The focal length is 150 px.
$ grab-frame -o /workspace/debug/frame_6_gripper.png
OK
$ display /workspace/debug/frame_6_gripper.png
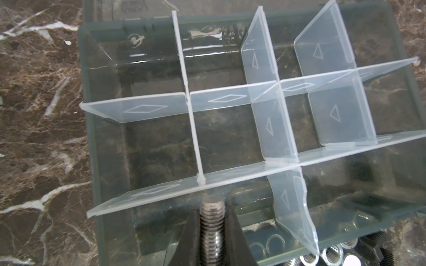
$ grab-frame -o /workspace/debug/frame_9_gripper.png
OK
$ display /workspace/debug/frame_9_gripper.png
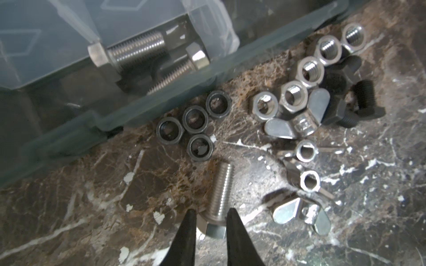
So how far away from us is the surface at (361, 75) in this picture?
14.1 cm

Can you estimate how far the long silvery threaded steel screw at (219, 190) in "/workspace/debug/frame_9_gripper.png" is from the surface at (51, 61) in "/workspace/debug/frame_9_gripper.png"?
15.0 cm

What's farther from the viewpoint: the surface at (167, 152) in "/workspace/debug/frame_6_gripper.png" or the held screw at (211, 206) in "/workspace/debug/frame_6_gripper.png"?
the surface at (167, 152) in "/workspace/debug/frame_6_gripper.png"

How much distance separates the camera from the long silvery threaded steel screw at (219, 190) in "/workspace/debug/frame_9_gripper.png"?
11.7 cm

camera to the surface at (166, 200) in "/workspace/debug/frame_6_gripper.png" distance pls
15.1 cm

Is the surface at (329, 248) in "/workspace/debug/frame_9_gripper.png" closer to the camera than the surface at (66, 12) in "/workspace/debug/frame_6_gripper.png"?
yes

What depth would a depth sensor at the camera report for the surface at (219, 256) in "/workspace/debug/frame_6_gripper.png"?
6.1 cm

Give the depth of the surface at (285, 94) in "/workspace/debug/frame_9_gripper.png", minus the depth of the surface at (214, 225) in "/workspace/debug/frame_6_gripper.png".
5.5 cm

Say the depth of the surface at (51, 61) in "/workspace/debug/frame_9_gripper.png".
10.5 cm

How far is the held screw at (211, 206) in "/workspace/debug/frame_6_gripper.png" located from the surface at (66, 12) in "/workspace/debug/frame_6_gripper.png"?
24.3 cm

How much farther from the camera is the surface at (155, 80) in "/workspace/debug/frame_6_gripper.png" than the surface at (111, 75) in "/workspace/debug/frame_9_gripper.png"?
5.9 cm

